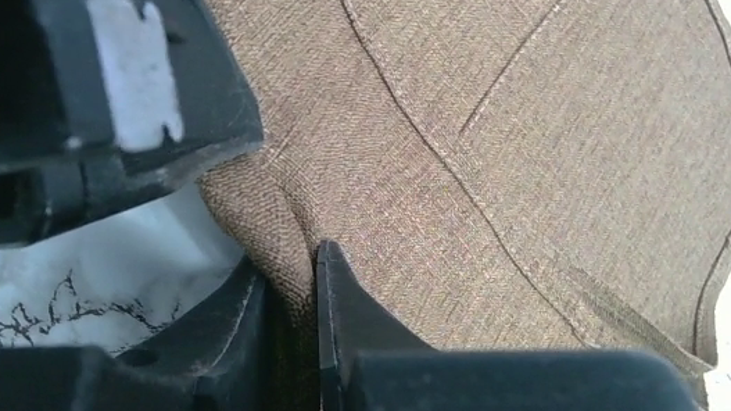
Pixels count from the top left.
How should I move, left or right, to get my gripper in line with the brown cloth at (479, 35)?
right
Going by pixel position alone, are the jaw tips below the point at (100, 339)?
no
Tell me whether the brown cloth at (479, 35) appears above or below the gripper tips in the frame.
above
